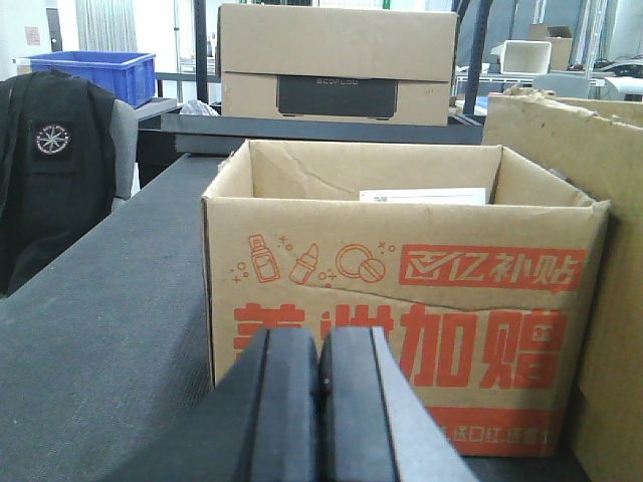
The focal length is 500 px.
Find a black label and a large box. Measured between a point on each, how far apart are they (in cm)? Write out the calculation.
Black label: at (338, 98), depth ≈ 107.0 cm
Large box: at (573, 256), depth ≈ 26.7 cm
Difference in the image plane ≈ 28.8 cm
Depth difference = 107.0 - 26.7 = 80.3 cm
Straight-line distance = √(difference in the image plane² + depth difference²) = √(28.8² + 80.3²) = 85.3 cm
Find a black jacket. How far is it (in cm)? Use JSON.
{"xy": [49, 170], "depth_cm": 111.7}
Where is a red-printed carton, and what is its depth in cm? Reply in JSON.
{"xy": [403, 301], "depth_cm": 27.6}
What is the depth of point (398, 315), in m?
0.283
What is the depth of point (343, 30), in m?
1.015
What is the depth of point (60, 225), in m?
1.147
